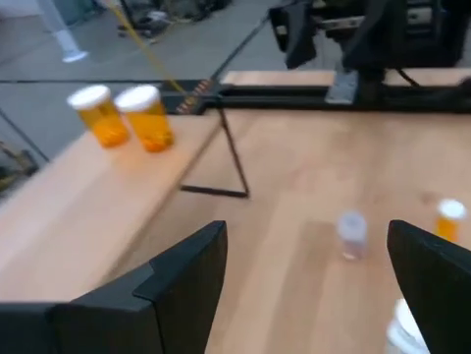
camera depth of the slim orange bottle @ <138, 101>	335 millimeters.
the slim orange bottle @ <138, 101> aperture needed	41 millimeters.
